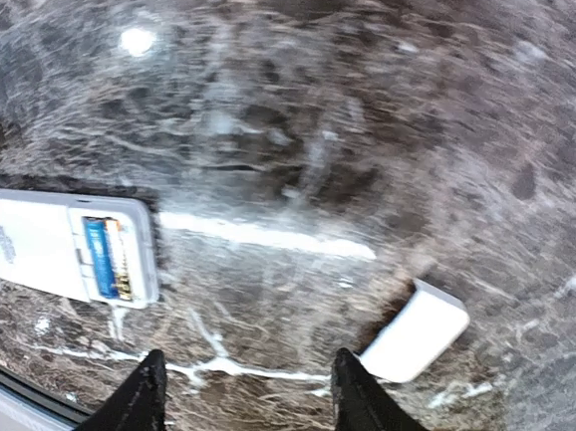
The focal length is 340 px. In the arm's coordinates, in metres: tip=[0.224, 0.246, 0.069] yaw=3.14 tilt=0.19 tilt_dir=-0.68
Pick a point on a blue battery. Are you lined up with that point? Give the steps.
Blue battery: at (94, 226)
Spot straight below the gripper: (269, 268)
Offset right in the image ≈ -0.076 m
Offset up in the image ≈ 0.021 m
Image right, in the arm's axes = (cos(yaw), sin(yaw)) = (cos(3.14), sin(3.14)) = (-1.000, 0.002)
Image up, in the arm's axes = (-sin(yaw), cos(yaw)) = (-0.002, -1.000)
Move = offset right × image right + offset up × image up = -0.076 × (-1.000, 0.002) + 0.021 × (-0.002, -1.000) = (0.076, -0.021) m
New position = tip + move = (0.224, 0.246) + (0.076, -0.021) = (0.300, 0.225) m
Distance to move = √(0.076² + (-0.021)²) = 0.079 m
Lined up (within 0.02 m)? 0.079 ≥ 0.02, so no
